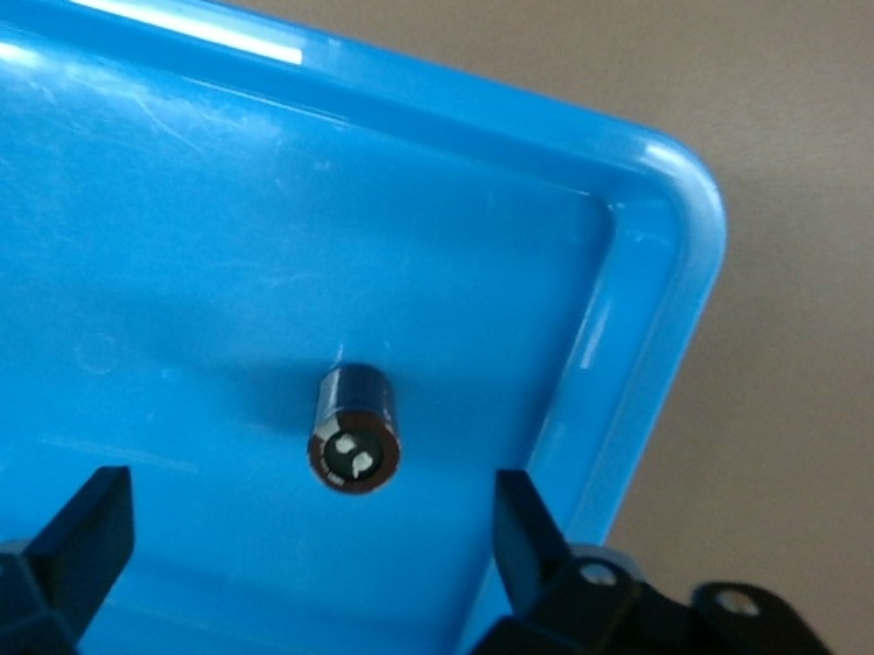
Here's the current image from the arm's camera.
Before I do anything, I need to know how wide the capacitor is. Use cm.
Best guess: 2.6 centimetres.
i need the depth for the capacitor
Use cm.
20.4 centimetres.
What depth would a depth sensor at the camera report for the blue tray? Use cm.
Maybe 23.0 centimetres.
